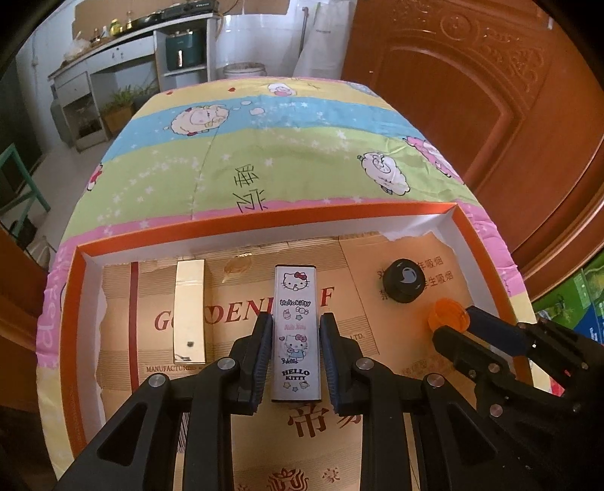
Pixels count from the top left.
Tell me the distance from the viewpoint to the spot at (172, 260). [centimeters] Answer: 13.9 cm.
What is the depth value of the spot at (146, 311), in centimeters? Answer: 12.2 cm.
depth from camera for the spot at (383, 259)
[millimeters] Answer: 162 mm.
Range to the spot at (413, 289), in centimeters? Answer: 13.9 cm.
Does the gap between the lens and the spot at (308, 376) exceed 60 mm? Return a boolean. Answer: True
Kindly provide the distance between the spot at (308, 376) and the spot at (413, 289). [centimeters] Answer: 8.7 cm.
